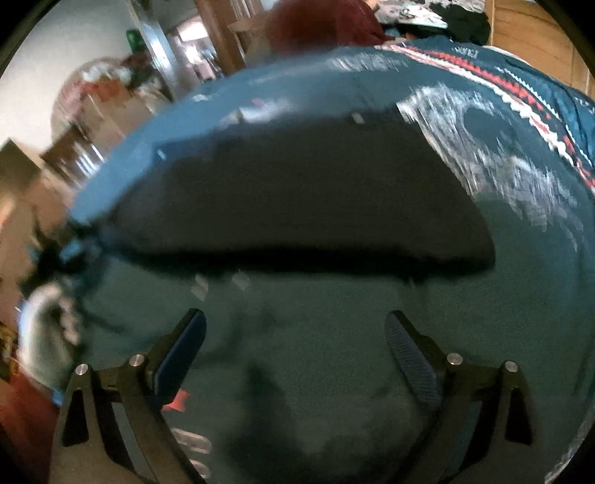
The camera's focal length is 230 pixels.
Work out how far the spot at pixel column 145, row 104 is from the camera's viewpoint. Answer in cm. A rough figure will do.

129 cm.

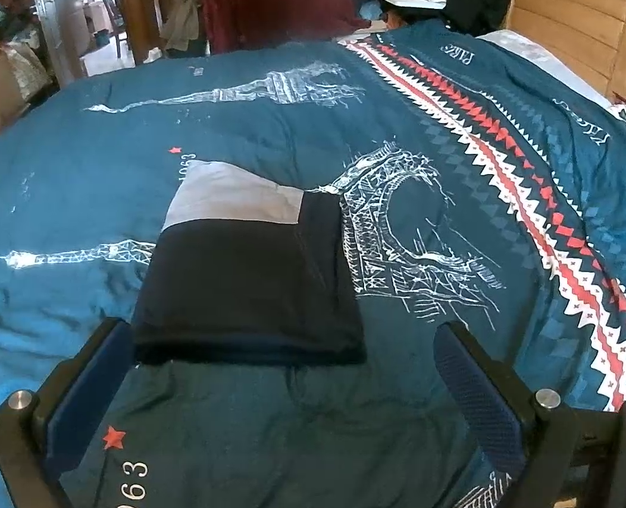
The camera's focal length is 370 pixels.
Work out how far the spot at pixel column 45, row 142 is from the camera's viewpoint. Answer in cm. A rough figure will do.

73 cm.

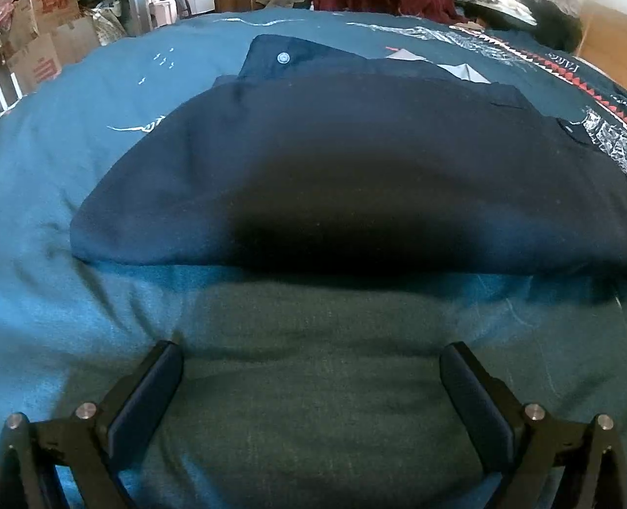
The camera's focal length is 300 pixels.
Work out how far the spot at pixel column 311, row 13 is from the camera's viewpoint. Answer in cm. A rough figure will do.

67 cm.

